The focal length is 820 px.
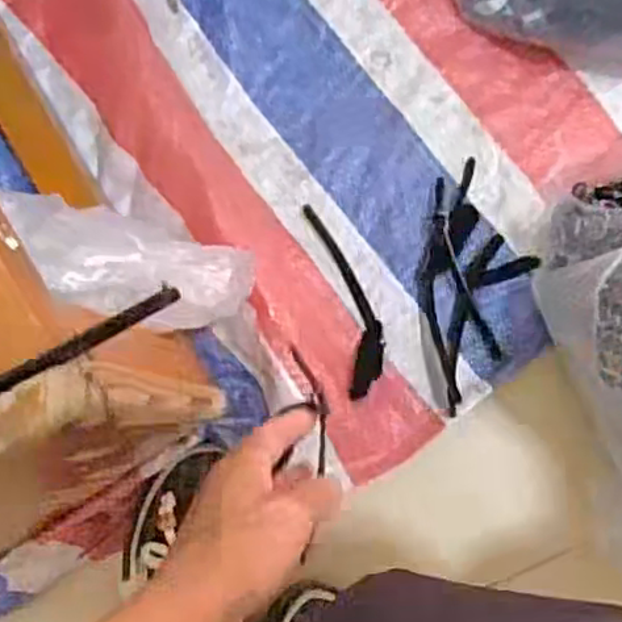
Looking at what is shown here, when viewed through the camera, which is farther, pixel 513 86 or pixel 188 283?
pixel 513 86

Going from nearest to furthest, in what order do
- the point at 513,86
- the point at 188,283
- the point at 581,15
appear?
the point at 188,283 < the point at 581,15 < the point at 513,86

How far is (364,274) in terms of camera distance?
58.9 centimetres

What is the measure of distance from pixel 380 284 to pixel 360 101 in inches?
5.20

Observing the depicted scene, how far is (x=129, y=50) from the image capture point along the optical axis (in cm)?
58.6

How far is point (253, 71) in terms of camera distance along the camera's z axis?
2.000 feet

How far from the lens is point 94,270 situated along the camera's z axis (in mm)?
387

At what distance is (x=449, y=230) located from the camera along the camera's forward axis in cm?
58.2

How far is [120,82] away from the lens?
1.934 ft

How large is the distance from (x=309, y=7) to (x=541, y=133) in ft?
0.617

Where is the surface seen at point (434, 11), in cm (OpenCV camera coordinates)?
(9.2, -21.6, 62.3)

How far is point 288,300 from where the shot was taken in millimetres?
571

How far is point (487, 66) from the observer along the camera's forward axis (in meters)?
0.609

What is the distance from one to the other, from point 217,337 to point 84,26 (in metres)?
0.233

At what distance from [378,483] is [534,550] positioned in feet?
0.401

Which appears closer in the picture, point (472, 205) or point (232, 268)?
point (232, 268)

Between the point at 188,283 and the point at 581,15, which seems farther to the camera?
the point at 581,15

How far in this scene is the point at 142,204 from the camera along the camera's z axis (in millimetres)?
595

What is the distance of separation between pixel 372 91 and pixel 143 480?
31.9 cm

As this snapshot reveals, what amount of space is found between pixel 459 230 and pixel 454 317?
63mm

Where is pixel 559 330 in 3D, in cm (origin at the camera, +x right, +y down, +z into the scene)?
(17.1, 1.4, 55.5)

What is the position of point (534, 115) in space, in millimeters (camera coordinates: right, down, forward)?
(160, -138, 595)

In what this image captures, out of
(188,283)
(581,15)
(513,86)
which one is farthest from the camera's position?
(513,86)
